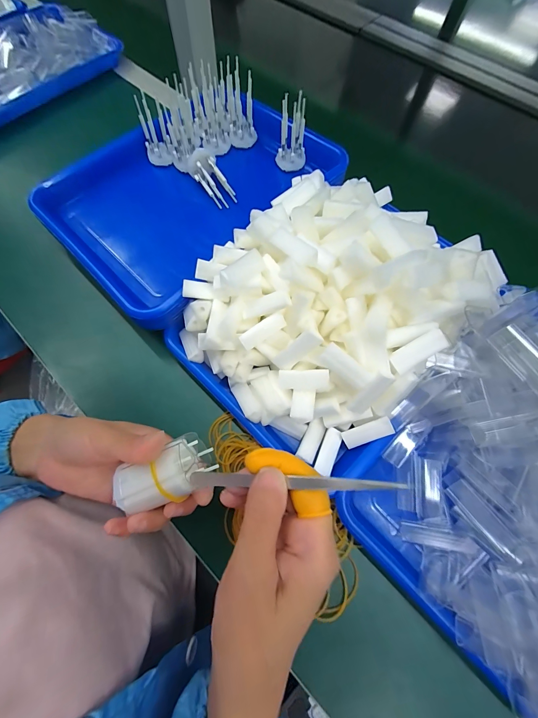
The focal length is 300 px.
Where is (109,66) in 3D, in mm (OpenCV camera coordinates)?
(-301, -551, 547)

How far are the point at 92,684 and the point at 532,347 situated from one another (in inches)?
15.66

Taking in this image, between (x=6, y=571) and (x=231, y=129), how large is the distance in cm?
51.8

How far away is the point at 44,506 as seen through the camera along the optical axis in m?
0.22

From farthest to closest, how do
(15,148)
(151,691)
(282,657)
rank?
(15,148), (151,691), (282,657)

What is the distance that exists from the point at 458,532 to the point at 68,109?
82.4 centimetres

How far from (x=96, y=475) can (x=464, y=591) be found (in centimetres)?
30.8

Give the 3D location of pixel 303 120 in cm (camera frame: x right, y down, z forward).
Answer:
(4.1, -28.9, 36.0)

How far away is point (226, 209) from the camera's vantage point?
1.238 ft

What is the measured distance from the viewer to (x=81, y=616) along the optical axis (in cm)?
19.1

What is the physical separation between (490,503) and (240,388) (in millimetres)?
245

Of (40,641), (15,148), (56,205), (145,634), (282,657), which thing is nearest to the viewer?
(282,657)

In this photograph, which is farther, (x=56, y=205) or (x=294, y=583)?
(x=56, y=205)

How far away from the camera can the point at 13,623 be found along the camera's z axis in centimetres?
16.1

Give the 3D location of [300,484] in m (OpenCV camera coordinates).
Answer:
(0.018, 0.072, 0.172)

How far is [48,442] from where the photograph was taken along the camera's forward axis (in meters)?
0.23

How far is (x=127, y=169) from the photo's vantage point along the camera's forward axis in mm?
398

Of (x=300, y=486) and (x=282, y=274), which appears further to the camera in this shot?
(x=282, y=274)

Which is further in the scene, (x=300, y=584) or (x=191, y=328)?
(x=191, y=328)

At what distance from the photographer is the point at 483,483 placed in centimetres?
26.8

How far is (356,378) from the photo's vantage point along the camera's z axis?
10.15 inches

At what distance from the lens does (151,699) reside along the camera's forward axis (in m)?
0.21

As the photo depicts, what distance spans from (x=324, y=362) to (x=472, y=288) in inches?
5.61
